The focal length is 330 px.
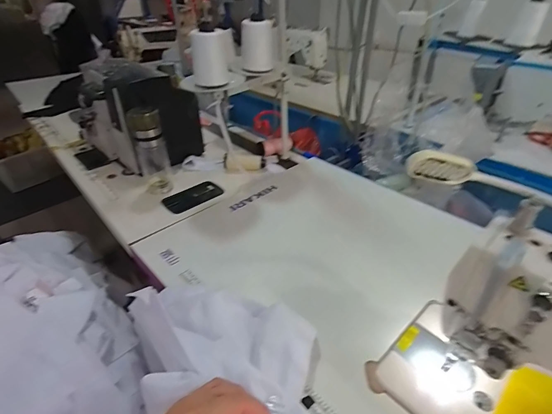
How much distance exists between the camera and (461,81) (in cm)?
133.7

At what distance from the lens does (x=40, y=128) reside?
1207 mm

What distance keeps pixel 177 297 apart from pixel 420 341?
37.4 cm

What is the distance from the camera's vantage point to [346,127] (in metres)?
1.02

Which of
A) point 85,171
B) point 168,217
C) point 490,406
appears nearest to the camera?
point 490,406

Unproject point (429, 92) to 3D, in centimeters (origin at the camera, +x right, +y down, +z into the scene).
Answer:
(65.1, -48.4, 139.9)

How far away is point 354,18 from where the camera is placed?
0.87 meters

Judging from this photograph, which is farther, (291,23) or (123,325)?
(291,23)

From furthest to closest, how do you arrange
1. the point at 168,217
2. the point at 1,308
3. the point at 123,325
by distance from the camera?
the point at 168,217, the point at 123,325, the point at 1,308

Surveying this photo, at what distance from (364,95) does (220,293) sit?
735 mm

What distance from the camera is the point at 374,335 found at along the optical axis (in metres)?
0.52

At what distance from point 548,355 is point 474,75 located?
3.468 feet

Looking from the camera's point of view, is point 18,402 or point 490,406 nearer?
point 490,406

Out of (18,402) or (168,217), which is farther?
(168,217)

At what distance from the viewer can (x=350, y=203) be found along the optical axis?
2.330 feet

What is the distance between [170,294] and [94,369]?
0.16 metres

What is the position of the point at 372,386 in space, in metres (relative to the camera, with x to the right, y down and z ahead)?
(0.121, 0.225, 0.412)

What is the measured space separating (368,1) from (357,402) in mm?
894

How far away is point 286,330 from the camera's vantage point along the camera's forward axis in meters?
0.45

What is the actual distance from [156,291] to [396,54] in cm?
85.9

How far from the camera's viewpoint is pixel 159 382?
1.190ft

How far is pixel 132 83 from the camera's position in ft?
2.48

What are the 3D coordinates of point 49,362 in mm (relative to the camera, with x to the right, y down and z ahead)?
(-337, 232, 490)
